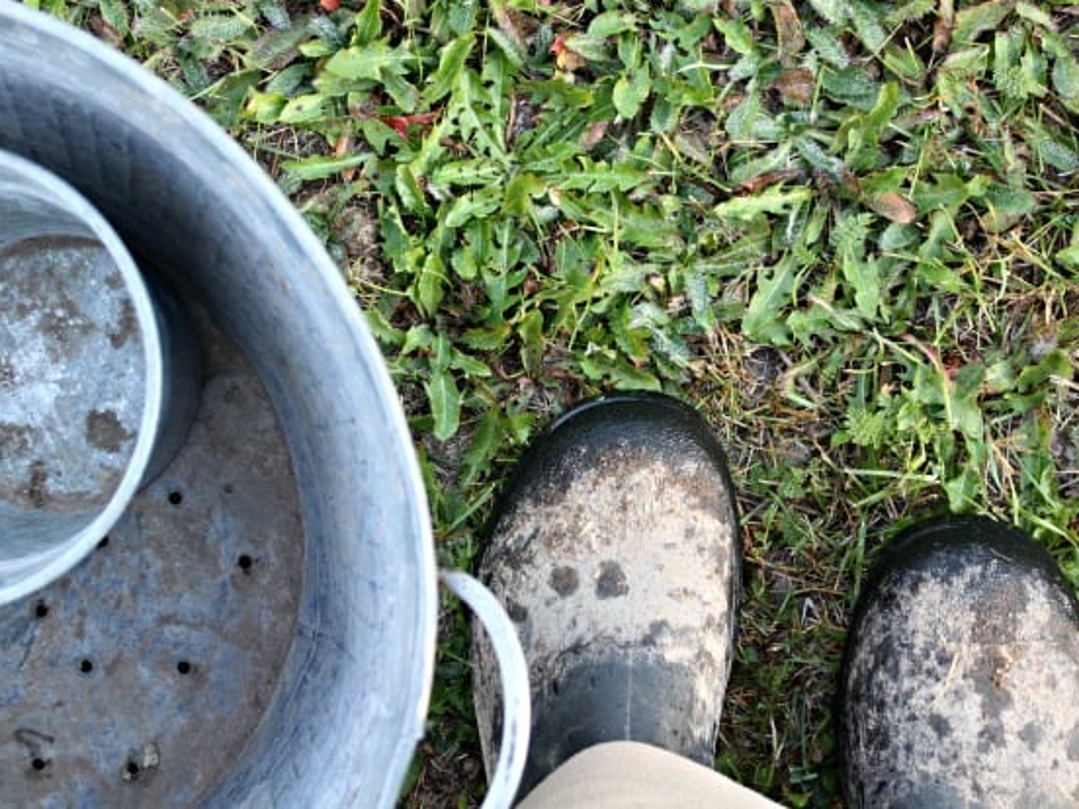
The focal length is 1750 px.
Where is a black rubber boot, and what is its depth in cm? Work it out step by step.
Location: (616, 583)
Opposite edges: (597, 743), (636, 395)
Apparent size = √((636 - 597)² + (743 - 395)²) = 350 px
True size ≈ 15.5 cm
Depth = focal length × true size / apparent size = 1750 × 15.5 / 350 = 77.5 cm
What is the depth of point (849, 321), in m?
0.788
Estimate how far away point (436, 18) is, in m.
0.778
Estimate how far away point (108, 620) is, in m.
0.720
